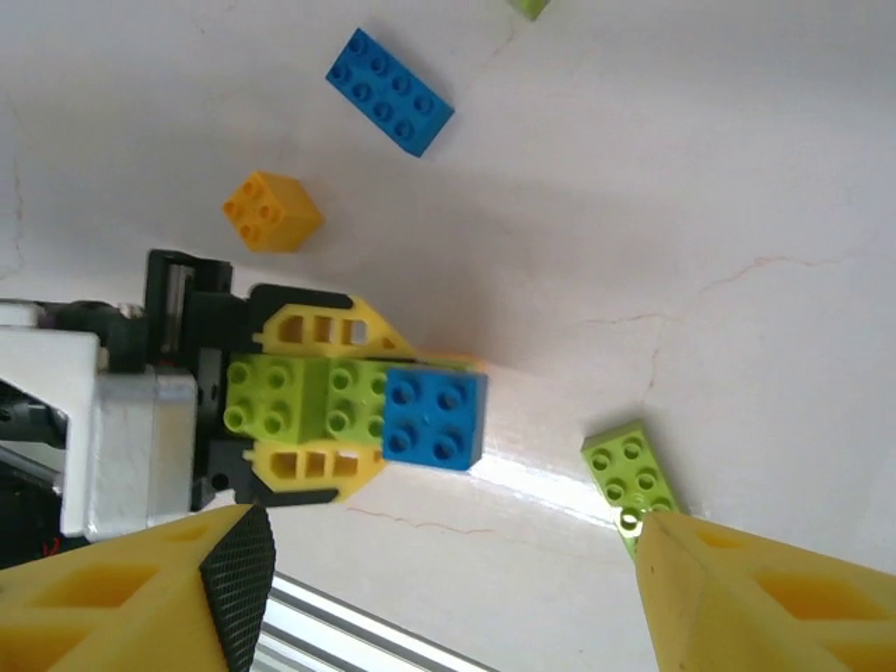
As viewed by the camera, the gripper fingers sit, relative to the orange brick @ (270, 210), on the right.
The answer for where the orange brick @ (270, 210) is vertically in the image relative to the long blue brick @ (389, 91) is down.
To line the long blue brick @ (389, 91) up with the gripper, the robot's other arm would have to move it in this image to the right.
